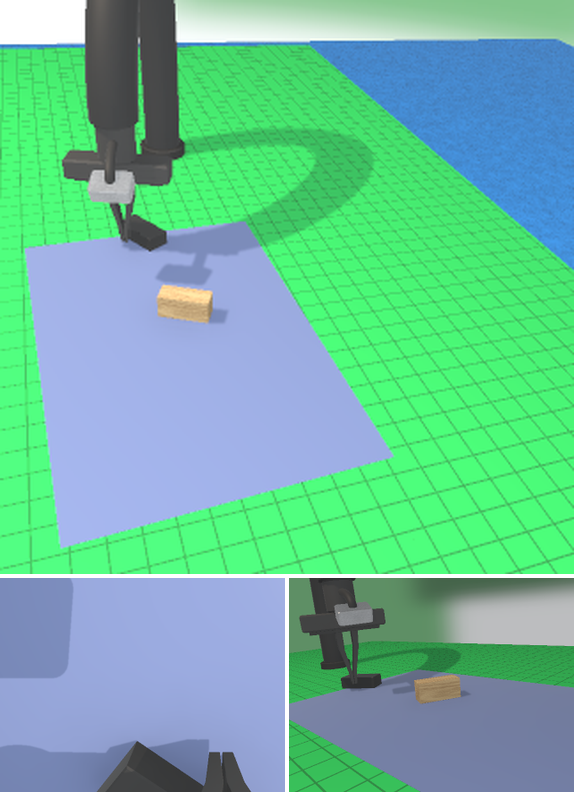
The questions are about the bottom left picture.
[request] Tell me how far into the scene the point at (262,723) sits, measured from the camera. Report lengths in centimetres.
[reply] 14.2 centimetres
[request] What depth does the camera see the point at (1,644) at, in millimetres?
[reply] 153 millimetres
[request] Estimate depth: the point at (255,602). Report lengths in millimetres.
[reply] 128 millimetres
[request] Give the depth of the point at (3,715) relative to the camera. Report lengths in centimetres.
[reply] 16.4 centimetres
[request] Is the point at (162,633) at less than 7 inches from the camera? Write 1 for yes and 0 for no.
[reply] 1
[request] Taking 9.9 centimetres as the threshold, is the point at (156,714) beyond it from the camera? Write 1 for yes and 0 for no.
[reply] 1
